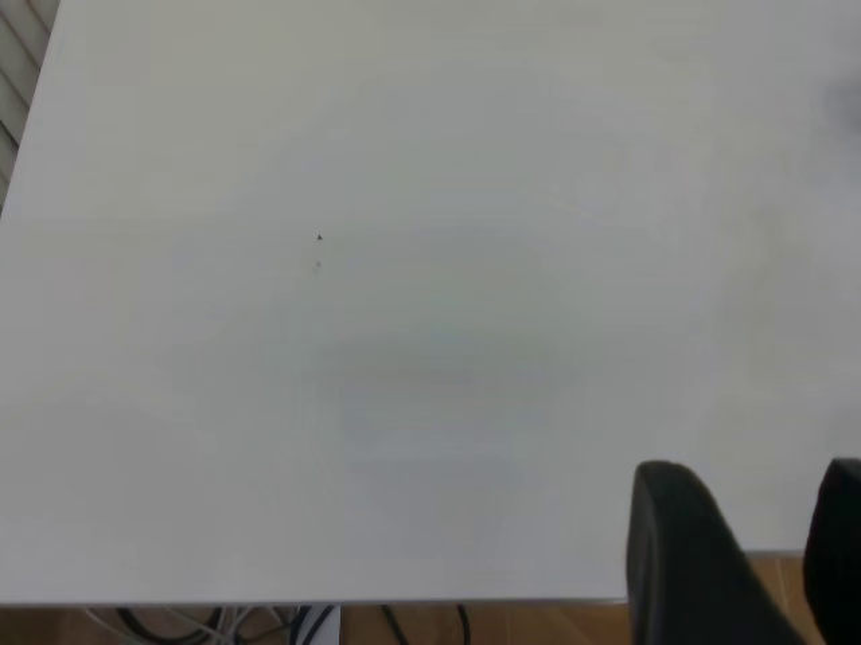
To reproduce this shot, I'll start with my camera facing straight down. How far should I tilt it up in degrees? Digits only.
26
